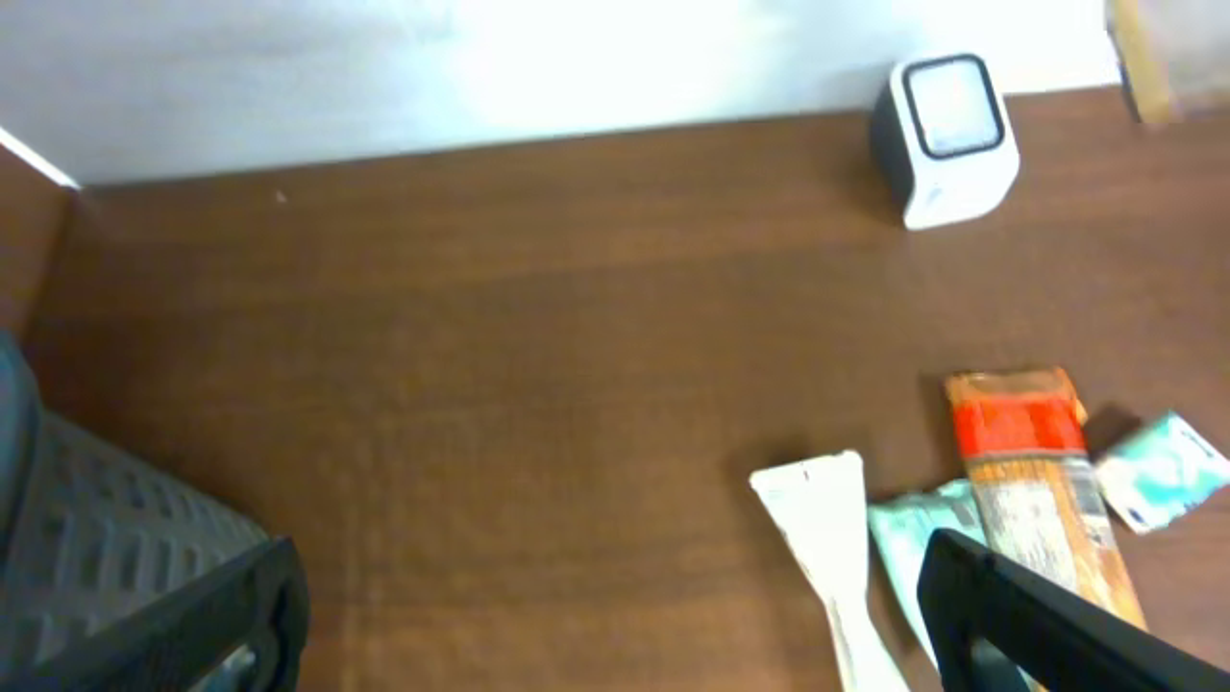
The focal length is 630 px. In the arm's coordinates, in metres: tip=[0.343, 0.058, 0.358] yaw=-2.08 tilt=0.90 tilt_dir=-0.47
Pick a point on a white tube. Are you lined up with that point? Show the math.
White tube: pixel (813, 496)
Spot straight below the gripper: (640, 624)
Error right in the picture ≈ 0.122 m
Error up in the picture ≈ 0.082 m
Picture right, in the arm's axes = (cos(yaw), sin(yaw)) = (cos(-2.08), sin(-2.08)) = (-0.487, -0.873)
Picture up, in the arm's axes = (-sin(yaw), cos(yaw)) = (0.873, -0.487)
Move = error right × picture right + error up × picture up = 0.122 × (-0.487, -0.873) + 0.082 × (0.873, -0.487) = (0.012, -0.146) m
New position = tip + move = (0.343, 0.058) + (0.012, -0.146) = (0.355, -0.088) m
Distance to move = √(0.012² + (-0.146)²) = 0.146 m
Lined up (within 0.02 m)? 0.146 ≥ 0.02, so no
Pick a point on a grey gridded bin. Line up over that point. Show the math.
Grey gridded bin: pixel (112, 535)
Spot straight below the gripper: (640, 624)
Error right in the picture ≈ -0.231 m
Error up in the picture ≈ 0.029 m
Picture right, in the arm's axes = (cos(yaw), sin(yaw)) = (cos(-2.08), sin(-2.08)) = (-0.487, -0.873)
Picture up, in the arm's axes = (-sin(yaw), cos(yaw)) = (0.873, -0.487)
Move = error right × picture right + error up × picture up = -0.231 × (-0.487, -0.873) + 0.029 × (0.873, -0.487) = (0.138, 0.188) m
New position = tip + move = (0.343, 0.058) + (0.138, 0.188) = (0.481, 0.246) m
Distance to move = √(0.138² + 0.188²) = 0.233 m
Lined up already (within 0.02 m)? 0.233 ≥ 0.02, so no
